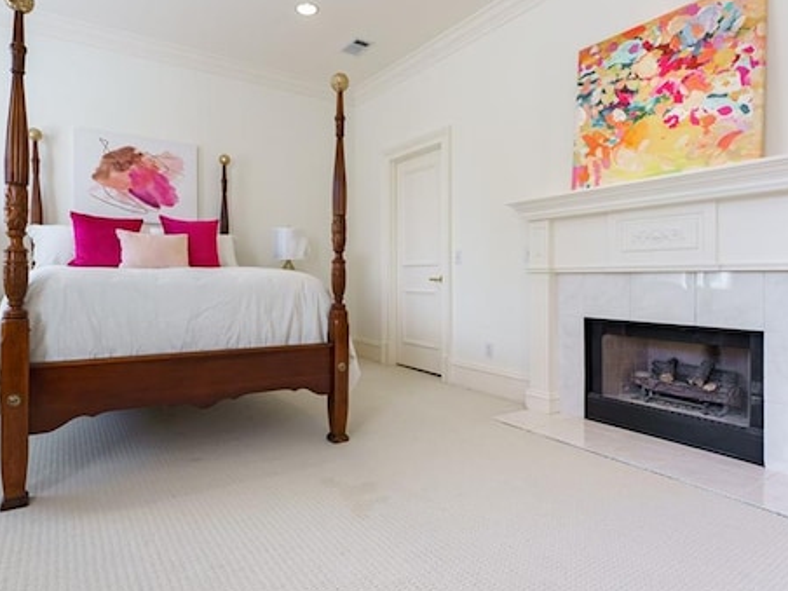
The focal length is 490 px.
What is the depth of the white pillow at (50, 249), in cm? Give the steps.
Edges: (29, 243), (74, 243)
Real size ≈ 31.2 cm
Size in the image = 74 - 29 = 45 px
Depth = focal length * real size / size in the image = 490 * 31.2 / 45 = 339.7 cm
